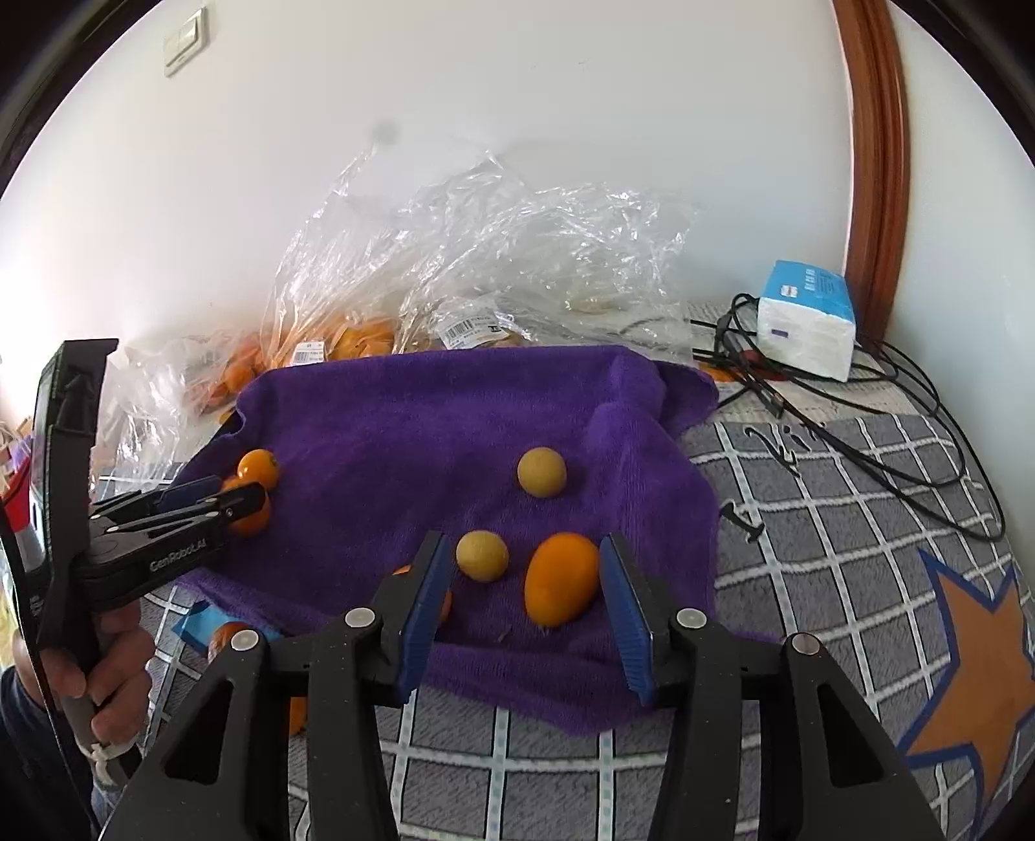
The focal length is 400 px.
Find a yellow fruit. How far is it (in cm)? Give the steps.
Pixel: (482, 555)
Endpoints: (482, 530), (482, 582)
Span in pixels = 582 - 530 = 52 px
Physical span: about 2.4 cm
Distance from the camera = focal length * physical span / span in pixels = 400 * 2.4 / 52 = 18.5 cm
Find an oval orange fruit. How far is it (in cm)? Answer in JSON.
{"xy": [560, 578], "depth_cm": 15.3}
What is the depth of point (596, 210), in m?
0.27
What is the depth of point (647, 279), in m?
0.32
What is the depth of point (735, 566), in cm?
16.3
